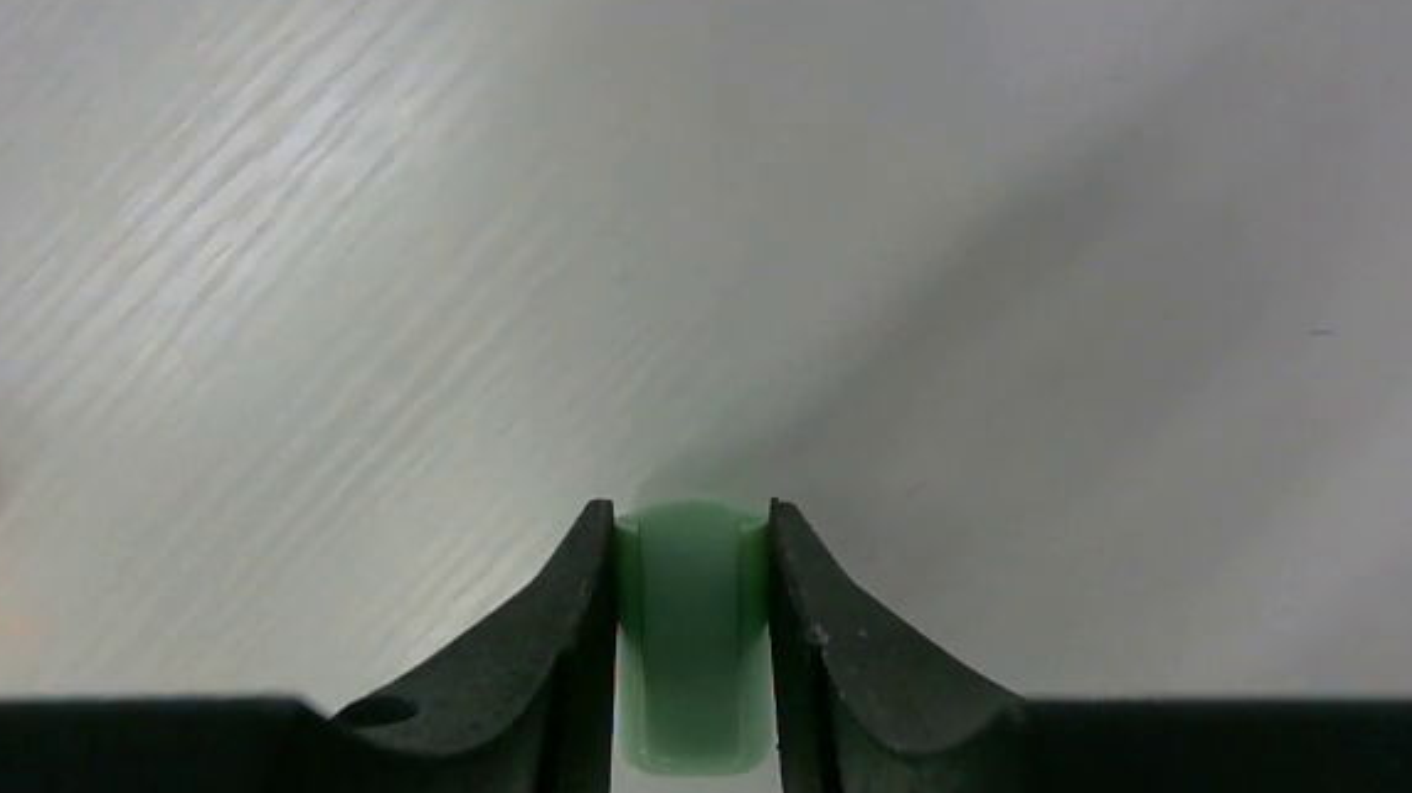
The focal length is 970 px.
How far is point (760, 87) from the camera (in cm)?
15.0
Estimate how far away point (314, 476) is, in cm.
16.2
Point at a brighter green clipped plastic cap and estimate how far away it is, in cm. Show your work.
Position in the image: (696, 712)
Endpoints: (692, 503), (697, 774)
Apparent span = sqrt((697 - 692)**2 + (774 - 503)**2) = 271 px
Actual span ~ 4.1 cm
Distance = focal length * actual span / apparent span = 970 * 4.1 / 271 = 14.7 cm
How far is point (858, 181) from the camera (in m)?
0.153
